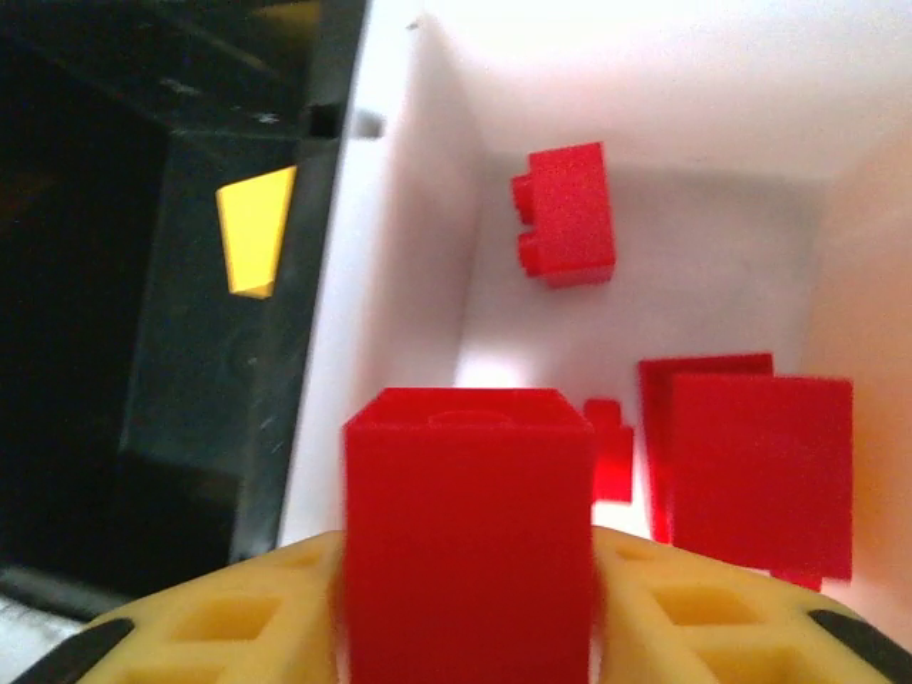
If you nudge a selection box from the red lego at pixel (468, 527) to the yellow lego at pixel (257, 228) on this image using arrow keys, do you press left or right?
left
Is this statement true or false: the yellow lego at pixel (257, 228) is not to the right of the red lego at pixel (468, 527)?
true
